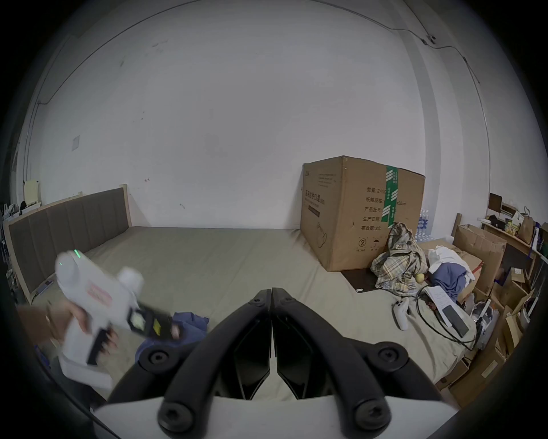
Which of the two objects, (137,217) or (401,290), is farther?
(137,217)

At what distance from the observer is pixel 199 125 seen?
3.191ft

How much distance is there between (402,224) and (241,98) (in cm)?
126.0

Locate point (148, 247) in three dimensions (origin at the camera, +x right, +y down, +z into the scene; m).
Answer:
(-0.729, 0.162, 0.757)

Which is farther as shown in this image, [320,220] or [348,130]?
[348,130]

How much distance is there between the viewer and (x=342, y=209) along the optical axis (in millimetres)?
602

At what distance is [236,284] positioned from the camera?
0.565m

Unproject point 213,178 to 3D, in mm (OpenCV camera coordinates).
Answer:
(-439, -299, 1095)

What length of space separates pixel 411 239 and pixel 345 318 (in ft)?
1.504

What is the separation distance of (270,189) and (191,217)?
645 mm

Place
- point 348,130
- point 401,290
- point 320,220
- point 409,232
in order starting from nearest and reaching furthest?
point 401,290
point 409,232
point 320,220
point 348,130

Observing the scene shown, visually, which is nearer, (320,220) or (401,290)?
(401,290)

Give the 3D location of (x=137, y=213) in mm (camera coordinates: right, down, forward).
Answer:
(-1203, -62, 1098)

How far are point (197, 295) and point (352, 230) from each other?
0.643 m

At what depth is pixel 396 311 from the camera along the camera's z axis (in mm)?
384

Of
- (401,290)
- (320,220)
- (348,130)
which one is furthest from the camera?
(348,130)

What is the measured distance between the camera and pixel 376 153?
1.115 metres

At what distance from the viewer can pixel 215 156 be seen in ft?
3.455

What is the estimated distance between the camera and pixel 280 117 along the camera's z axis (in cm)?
100.4

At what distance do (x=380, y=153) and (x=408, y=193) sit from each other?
28.56 inches

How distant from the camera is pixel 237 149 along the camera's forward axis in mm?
1054

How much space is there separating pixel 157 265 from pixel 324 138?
1.302 metres

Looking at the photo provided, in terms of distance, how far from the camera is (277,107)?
979 millimetres
